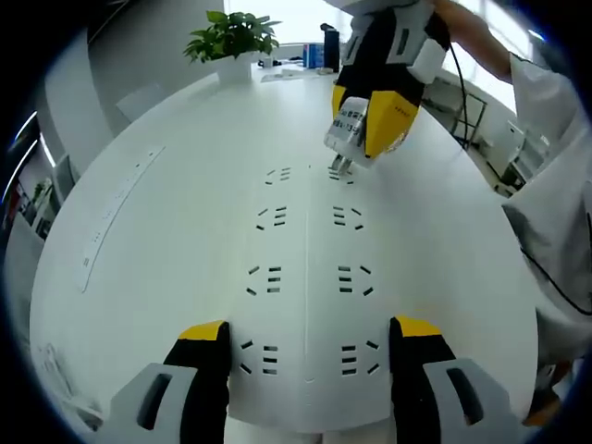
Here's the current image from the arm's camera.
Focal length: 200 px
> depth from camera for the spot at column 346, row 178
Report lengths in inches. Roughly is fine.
6 in.
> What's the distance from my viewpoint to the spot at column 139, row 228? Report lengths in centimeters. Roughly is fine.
17 cm.
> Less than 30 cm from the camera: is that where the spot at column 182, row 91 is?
No.
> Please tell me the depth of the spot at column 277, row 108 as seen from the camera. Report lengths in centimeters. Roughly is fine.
33 cm.
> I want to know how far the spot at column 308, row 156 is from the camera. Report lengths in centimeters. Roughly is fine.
22 cm.
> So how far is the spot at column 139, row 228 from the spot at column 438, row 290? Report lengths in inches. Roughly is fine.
12 in.
